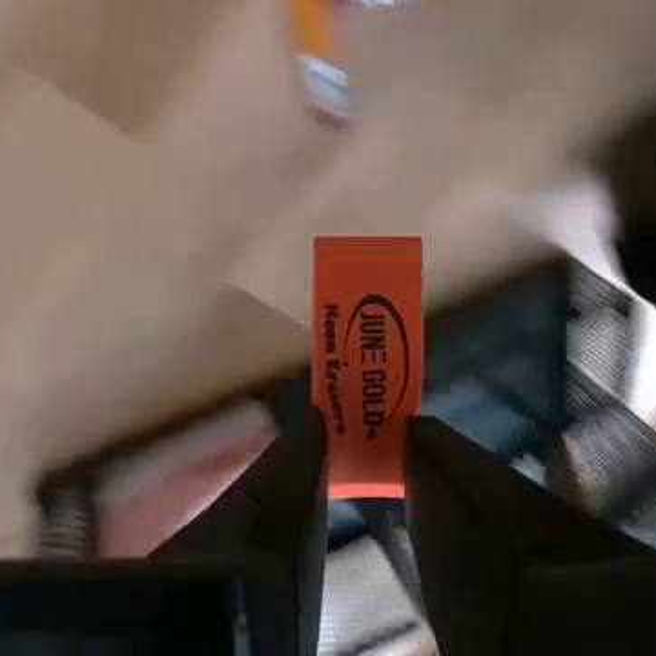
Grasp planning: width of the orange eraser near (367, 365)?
Somewhere near 0.018m.
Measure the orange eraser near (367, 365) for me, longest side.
I'd say 0.043m.
